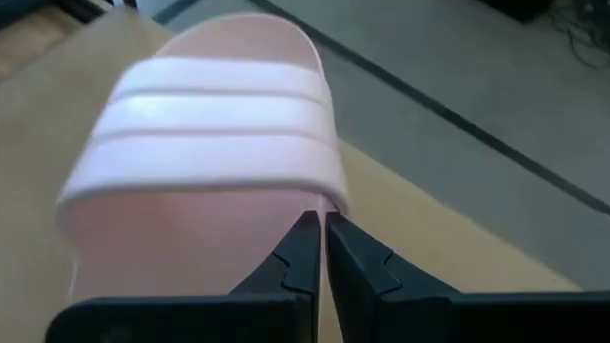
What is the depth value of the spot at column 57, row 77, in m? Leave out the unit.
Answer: 0.33
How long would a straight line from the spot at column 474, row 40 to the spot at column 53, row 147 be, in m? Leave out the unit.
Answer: 2.26
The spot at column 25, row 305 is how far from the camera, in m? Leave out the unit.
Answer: 0.24
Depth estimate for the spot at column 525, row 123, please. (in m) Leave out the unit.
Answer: 1.77
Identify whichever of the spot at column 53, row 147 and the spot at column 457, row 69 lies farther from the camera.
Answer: spot at column 457, row 69
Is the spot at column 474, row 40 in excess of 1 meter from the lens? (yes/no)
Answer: Yes
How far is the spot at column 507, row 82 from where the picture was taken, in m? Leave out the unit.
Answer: 1.89
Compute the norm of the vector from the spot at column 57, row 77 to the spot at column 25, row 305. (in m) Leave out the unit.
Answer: 0.22
